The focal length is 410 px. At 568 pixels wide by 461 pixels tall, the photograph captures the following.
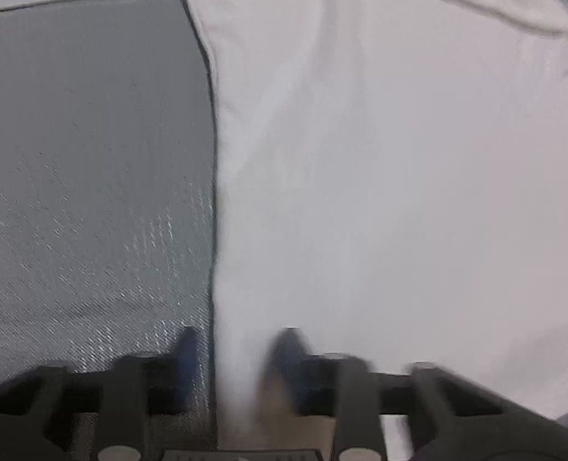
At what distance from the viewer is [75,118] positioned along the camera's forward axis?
199 millimetres

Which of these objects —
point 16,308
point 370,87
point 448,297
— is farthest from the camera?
point 370,87

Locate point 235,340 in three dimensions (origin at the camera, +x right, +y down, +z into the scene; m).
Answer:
(-0.021, 0.049, 0.180)

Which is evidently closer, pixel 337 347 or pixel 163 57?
pixel 337 347

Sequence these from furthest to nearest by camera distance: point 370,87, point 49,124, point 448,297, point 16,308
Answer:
point 370,87 > point 448,297 > point 49,124 > point 16,308

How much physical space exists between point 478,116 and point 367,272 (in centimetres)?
17.1

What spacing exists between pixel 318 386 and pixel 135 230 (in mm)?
130

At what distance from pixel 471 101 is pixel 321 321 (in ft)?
0.716

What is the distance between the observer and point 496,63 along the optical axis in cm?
31.9

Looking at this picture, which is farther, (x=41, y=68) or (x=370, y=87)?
(x=370, y=87)

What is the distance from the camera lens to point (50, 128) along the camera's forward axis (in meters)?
0.193

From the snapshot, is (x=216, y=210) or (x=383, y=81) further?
(x=383, y=81)

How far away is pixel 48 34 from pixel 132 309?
187 mm

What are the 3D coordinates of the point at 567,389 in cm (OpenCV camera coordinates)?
(21.0, 11.2, 23.0)

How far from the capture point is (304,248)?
0.688 ft

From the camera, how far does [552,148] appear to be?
0.305 meters

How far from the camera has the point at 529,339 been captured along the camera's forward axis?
0.765ft

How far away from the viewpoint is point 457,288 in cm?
22.9

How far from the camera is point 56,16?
218mm

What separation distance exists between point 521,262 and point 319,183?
156mm

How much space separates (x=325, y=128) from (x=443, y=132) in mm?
93

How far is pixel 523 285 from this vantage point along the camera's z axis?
245 millimetres

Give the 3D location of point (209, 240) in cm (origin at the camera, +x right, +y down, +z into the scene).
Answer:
(-3.6, 0.5, 19.9)
